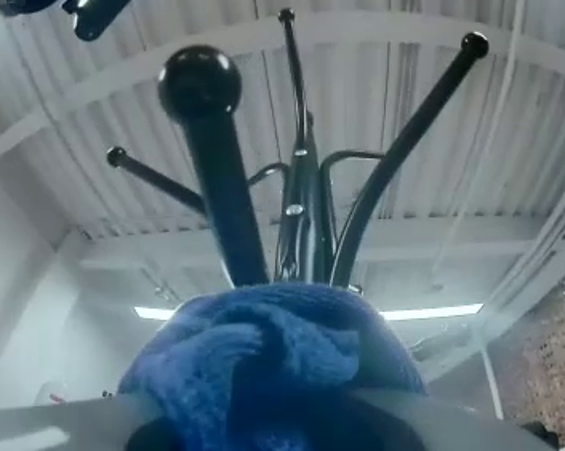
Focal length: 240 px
> Give me the range from the camera to the point at [424, 184]. [m] Round it.
1.9 m
> Estimate how far the point at [80, 179] lies from the pole located at [306, 219] in the physical scene. [m] Round it.
2.9 m
> Let me know the depth of the point at [80, 179]. [m] Round it.
2.1 m
> Pick the farther one: the pole located at [306, 219] or the point at [418, 275].
the point at [418, 275]
> How far away does the point at [101, 186] sit from the point where this was shot in m? Round it.
2.2 m
> Which of these is closer to the viewer: the point at [344, 61] or the point at [146, 210]?
the point at [344, 61]
> Estimate the real-world distance between the point at [432, 370] and the point at [101, 186]. [m] Round it.
6.2 m
> What's the z-distance of the point at [432, 370] from the camera in m? Round it.
3.9 m
